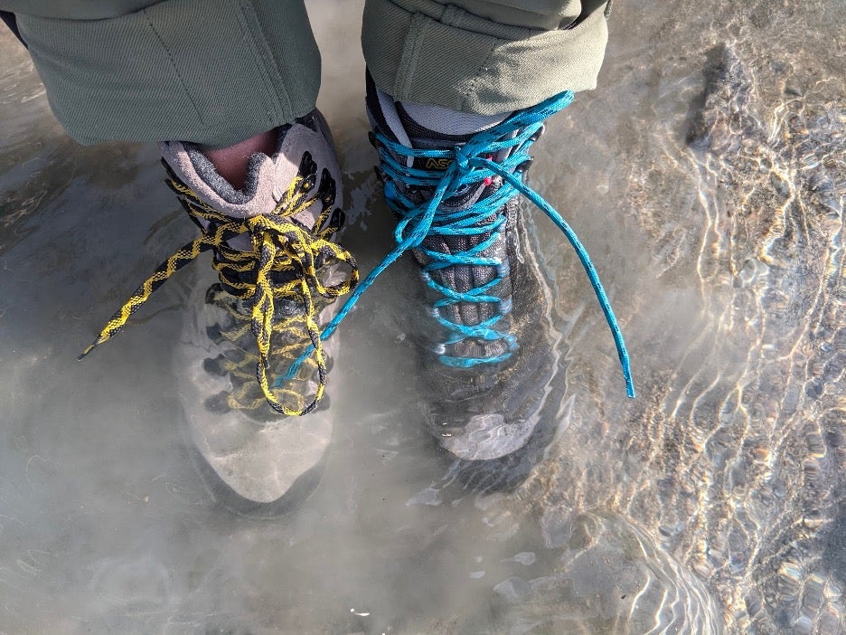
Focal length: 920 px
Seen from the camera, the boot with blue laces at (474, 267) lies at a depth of 62.3cm.
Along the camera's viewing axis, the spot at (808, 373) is 65.1cm out.
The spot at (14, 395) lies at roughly 67.3cm from the camera.
